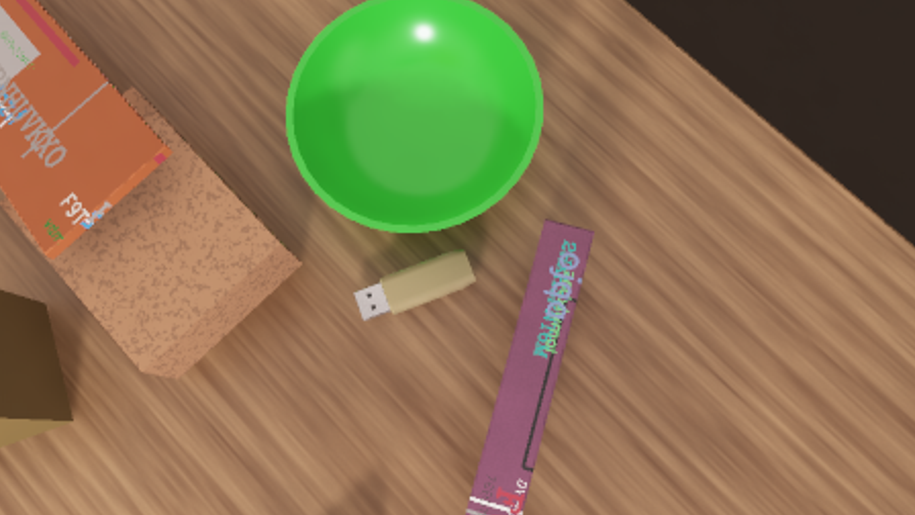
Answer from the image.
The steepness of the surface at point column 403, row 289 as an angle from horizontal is 1°.
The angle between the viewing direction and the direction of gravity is 13°.
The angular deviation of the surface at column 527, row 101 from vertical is 32°.
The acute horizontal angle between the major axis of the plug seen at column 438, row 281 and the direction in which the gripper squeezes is 21°.
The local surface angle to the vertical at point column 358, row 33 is 31°.
